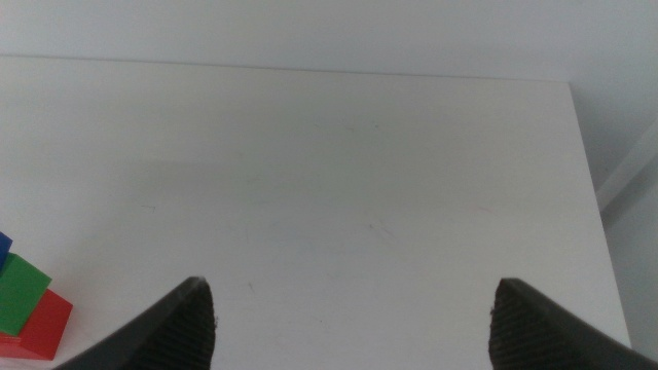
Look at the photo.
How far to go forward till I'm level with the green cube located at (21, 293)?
200 mm
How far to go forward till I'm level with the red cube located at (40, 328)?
216 mm
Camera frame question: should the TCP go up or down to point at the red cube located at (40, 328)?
Down
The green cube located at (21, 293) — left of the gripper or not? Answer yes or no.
Yes
